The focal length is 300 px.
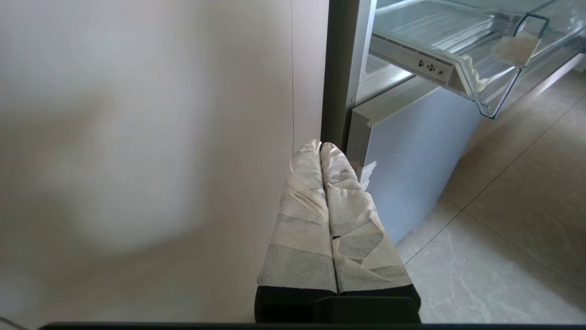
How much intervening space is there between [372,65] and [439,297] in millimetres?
965

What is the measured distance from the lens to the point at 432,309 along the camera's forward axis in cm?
107.6

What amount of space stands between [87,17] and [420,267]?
126.8 cm

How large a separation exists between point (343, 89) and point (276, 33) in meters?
0.18

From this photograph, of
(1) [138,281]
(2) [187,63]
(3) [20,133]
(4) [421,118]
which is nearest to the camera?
(3) [20,133]

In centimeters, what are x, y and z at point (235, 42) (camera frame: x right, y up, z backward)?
(-6.5, 14.4, -35.4)

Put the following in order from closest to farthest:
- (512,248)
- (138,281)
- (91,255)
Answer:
(91,255) < (138,281) < (512,248)

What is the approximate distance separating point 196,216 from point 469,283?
3.683ft

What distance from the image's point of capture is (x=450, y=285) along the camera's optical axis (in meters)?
1.13

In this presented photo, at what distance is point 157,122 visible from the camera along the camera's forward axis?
1.150 ft

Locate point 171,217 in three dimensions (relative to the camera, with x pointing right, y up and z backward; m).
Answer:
(-0.179, -0.078, -0.454)

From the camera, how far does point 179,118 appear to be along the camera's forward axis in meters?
0.37

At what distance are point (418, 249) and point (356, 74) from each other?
0.97m

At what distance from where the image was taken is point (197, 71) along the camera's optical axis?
0.35m

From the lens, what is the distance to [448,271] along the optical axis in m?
1.17

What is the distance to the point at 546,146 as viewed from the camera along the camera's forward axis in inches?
64.84

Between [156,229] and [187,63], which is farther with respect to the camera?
[156,229]

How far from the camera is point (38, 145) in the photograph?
288mm

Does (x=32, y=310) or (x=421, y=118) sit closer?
(x=32, y=310)

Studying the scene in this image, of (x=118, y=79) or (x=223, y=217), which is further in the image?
(x=223, y=217)

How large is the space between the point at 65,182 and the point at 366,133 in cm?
43.5

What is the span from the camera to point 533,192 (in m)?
1.43

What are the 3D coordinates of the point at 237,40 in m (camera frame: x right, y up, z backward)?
(-0.062, 0.147, -0.354)
